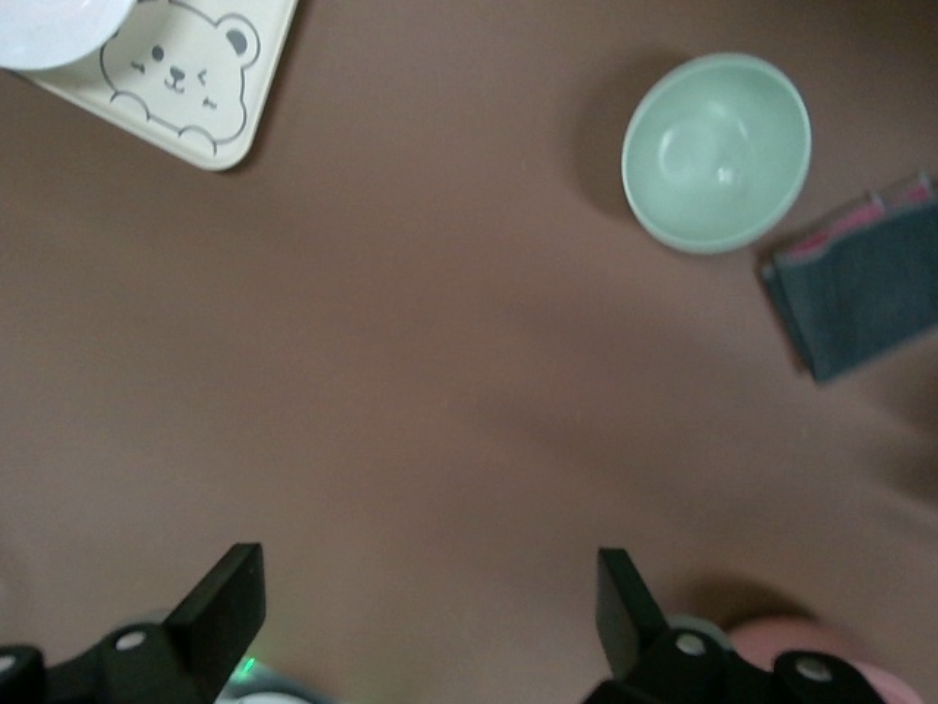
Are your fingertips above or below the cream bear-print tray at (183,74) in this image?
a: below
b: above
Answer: a: below
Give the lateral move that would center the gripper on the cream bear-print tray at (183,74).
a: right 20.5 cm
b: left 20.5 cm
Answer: b: left 20.5 cm
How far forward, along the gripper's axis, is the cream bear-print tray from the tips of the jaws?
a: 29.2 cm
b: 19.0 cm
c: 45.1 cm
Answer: a: 29.2 cm
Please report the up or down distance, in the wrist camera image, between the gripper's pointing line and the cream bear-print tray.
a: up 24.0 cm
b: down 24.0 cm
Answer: a: up 24.0 cm
